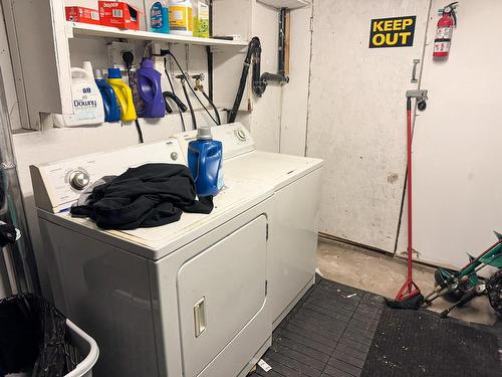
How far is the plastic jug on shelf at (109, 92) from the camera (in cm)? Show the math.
Endpoints: (101, 70), (113, 122)
Real size ≈ 27.1 cm
Apparent size = √((113 − 101)² + (122 − 70)²) = 53 px
Focal length ≈ 350 px
Distance from the camera = focal length × real size / apparent size = 350 × 27.1 / 53 = 179.0 cm
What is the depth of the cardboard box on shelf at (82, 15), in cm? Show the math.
Endpoints: (65, 12), (99, 16)
Real size ≈ 14.7 cm
Apparent size = √((99 − 65)² + (16 − 12)²) = 34 px
Distance from the camera = focal length × real size / apparent size = 350 × 14.7 / 34 = 151.3 cm
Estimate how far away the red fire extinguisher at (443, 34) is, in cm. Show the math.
Endpoints: (449, 3), (441, 60)
Real size ≈ 37.5 cm
Apparent size = √((449 − 441)² + (60 − 3)²) = 58 px
Distance from the camera = focal length × real size / apparent size = 350 × 37.5 / 58 = 226.3 cm
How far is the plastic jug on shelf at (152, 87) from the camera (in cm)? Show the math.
Endpoints: (147, 57), (152, 118)
Real size ≈ 34.3 cm
Apparent size = √((152 − 147)² + (118 − 57)²) = 61 px
Distance from the camera = focal length × real size / apparent size = 350 × 34.3 / 61 = 196.8 cm
